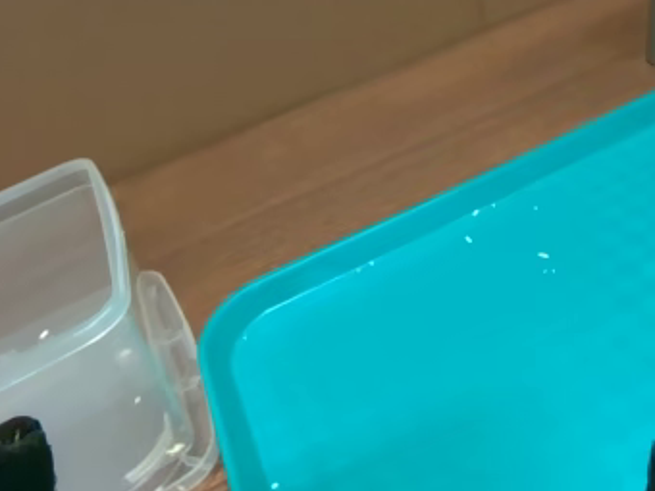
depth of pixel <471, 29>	63.2 centimetres
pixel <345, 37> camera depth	60.2 centimetres
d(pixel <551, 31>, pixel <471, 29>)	8.4 centimetres
